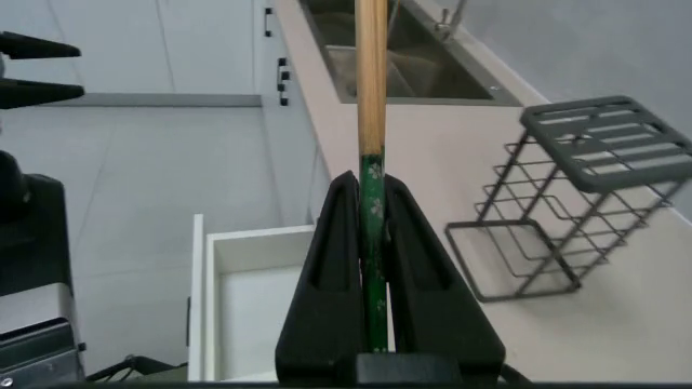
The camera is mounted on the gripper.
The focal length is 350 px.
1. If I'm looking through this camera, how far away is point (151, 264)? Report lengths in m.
roughly 1.265 metres
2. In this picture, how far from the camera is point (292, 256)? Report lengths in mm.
roughly 883 millimetres
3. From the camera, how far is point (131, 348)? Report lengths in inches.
roughly 42.3 inches
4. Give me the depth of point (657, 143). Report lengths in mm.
roughly 342 millimetres
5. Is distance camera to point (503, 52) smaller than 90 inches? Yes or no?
yes
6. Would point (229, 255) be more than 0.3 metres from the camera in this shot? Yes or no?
yes
